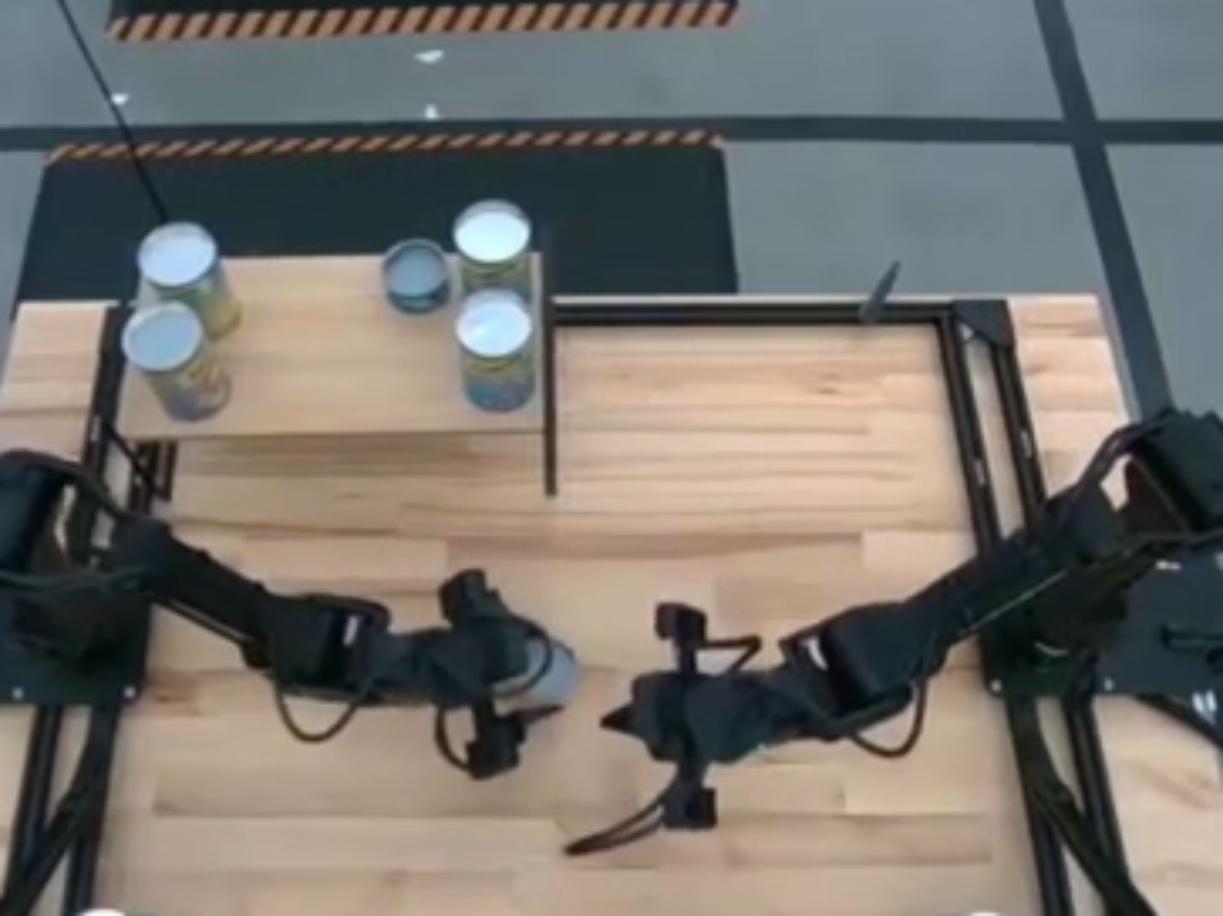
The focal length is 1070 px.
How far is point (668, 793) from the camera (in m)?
0.842
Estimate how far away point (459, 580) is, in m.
0.964
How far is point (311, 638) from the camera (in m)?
0.827
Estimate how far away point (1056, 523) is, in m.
0.682
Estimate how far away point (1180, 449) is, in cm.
67.7
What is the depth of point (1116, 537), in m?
0.662
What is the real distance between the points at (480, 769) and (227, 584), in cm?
28.2
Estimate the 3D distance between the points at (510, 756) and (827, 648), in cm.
28.0
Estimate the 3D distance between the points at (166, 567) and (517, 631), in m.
0.299
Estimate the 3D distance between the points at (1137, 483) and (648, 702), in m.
0.373
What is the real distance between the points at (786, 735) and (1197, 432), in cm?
33.2
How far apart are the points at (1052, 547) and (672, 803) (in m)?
0.345
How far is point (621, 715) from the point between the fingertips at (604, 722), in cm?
2.7
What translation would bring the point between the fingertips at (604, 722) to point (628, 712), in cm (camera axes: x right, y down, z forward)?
1.9, -1.5, -2.6
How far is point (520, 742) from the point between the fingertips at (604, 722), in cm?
7.9
